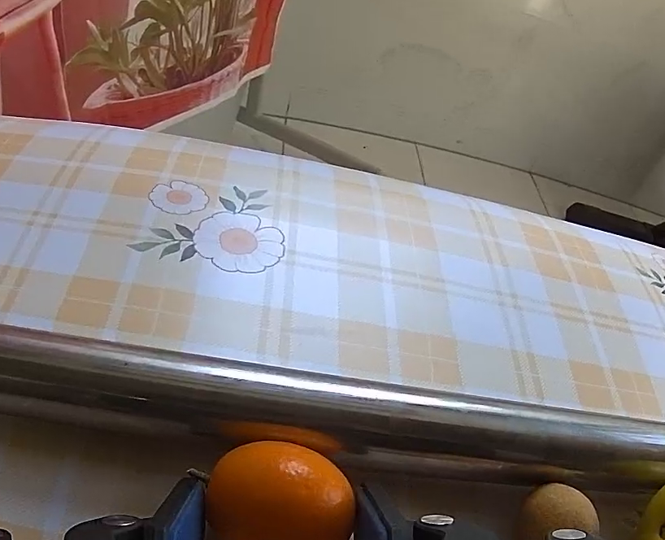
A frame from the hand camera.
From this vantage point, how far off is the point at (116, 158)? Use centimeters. 28.6 cm.
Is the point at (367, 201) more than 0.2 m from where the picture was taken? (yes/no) Yes.
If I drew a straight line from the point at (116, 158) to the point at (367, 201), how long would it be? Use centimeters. 12.7 cm.
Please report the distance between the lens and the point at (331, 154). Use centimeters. 111.3 cm.
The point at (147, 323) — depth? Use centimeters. 21.2 cm.
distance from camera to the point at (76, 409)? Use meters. 0.162 m.
